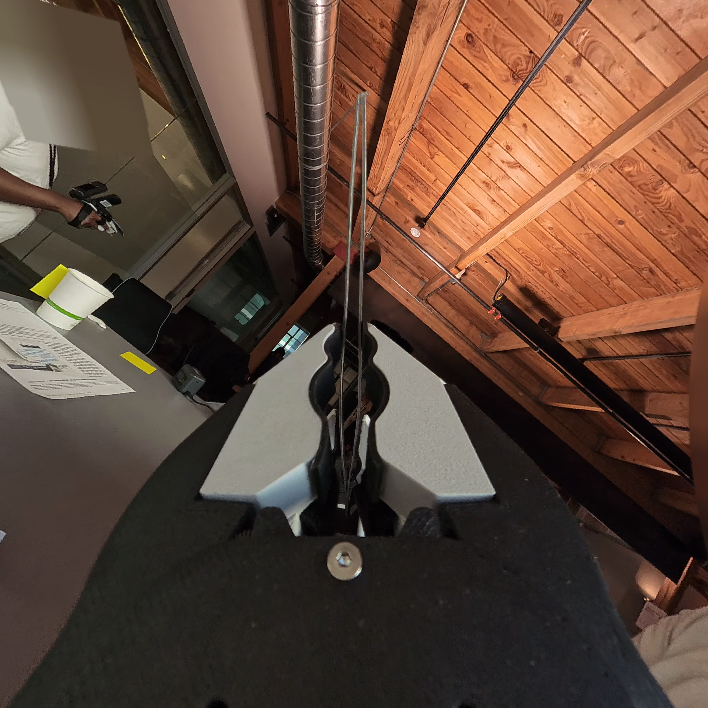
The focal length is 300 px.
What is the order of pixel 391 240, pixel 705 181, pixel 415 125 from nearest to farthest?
pixel 705 181 < pixel 415 125 < pixel 391 240

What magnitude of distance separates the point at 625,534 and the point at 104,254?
25.190 ft

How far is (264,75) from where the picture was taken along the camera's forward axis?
261.8 centimetres

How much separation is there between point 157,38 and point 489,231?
287.0 cm

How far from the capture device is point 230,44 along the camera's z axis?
218.8 cm

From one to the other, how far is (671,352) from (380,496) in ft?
12.59

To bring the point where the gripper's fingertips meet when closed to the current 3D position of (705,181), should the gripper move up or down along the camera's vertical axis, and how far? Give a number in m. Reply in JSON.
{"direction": "up", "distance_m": 0.936}

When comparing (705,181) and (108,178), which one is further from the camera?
(108,178)

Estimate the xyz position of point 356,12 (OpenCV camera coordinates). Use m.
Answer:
(0.017, -2.435, 2.119)

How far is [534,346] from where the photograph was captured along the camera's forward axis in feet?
10.64

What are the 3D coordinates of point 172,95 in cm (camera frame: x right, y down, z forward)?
(-132.5, -188.3, 216.2)

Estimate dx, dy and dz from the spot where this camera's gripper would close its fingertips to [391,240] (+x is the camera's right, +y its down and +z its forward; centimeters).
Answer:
(53.6, -159.2, 405.6)

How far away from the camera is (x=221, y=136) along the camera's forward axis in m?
2.71

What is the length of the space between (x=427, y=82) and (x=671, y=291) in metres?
2.38

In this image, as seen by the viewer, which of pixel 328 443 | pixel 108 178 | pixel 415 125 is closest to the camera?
pixel 328 443

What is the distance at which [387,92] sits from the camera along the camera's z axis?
2455mm

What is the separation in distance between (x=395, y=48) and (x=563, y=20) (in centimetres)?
110.7

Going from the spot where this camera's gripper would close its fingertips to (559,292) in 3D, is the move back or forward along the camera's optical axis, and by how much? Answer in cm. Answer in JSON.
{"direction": "forward", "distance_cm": 280.6}

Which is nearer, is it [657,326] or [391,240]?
[657,326]

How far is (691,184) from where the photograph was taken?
1.68m

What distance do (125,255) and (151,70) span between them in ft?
4.99

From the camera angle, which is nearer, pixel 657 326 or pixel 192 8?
pixel 192 8

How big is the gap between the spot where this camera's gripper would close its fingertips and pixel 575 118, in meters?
2.54

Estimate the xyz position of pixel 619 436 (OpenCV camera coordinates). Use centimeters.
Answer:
(398.7, 123.8, 446.4)

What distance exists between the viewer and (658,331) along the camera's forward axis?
2.59 meters

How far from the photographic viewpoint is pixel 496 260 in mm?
3177

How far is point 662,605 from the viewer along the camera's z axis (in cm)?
466.4
